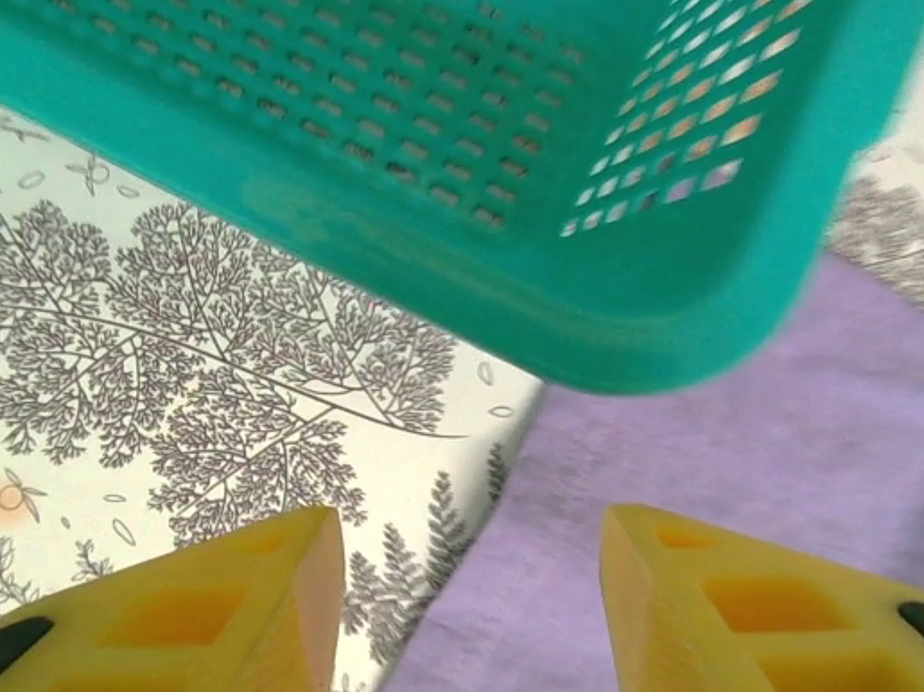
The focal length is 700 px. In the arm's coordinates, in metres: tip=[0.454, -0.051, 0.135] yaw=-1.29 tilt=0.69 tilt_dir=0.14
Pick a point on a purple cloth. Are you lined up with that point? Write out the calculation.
Purple cloth: pixel (862, 445)
Going straight down, the gripper lands at: (429, 486)
Offset right in the image: about 0.135 m
Offset up in the image: about 0.009 m
Image right, in the arm's axes = (cos(yaw), sin(yaw)) = (cos(-1.29), sin(-1.29)) = (0.277, -0.961)
Image up, in the arm's axes = (-sin(yaw), cos(yaw)) = (0.961, 0.277)
Move = offset right * image right + offset up * image up = 0.135 * (0.277, -0.961) + 0.009 * (0.961, 0.277) = (0.046, -0.127) m
New position = tip + move = (0.454, -0.051) + (0.046, -0.127) = (0.500, -0.178) m
Distance to move = sqrt(0.046^2 + (-0.127)^2) = 0.135 m
Lined up (within 0.02 m)? 0.135 >= 0.02, so no
